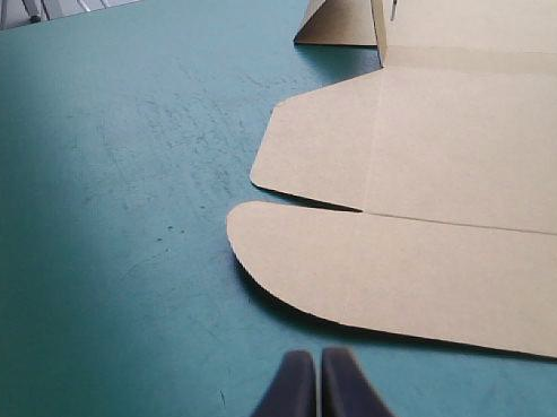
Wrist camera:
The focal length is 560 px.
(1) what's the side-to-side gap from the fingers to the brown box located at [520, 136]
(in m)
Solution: right 0.179 metres
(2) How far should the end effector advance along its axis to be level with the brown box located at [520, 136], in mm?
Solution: approx. 377 millimetres
